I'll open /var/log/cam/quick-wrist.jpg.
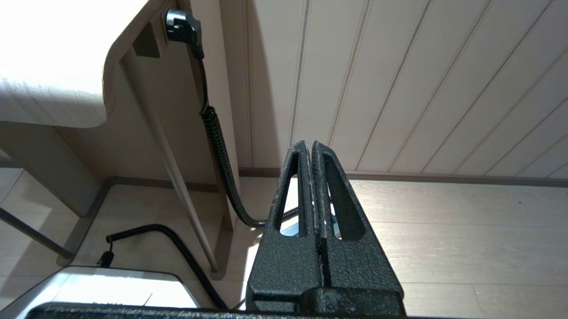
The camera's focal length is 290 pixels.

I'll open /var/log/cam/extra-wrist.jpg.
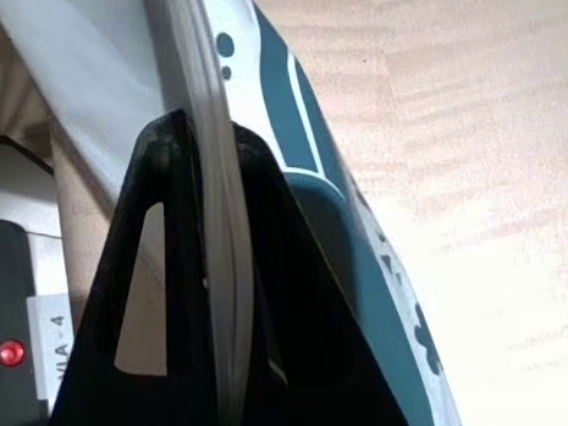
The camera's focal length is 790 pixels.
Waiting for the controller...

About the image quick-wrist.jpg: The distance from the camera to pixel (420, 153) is one hundred nine centimetres.
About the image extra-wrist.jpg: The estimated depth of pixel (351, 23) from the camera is thirty centimetres.
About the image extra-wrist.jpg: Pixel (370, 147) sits thirty centimetres from the camera.
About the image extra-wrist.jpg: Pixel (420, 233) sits thirty centimetres from the camera.
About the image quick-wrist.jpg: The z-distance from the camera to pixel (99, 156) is one hundred three centimetres.
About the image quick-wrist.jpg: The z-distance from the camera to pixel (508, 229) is one hundred twelve centimetres.
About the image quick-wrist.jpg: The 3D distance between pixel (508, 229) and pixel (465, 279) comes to thirty centimetres.
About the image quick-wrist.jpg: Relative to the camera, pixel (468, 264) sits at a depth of one hundred four centimetres.
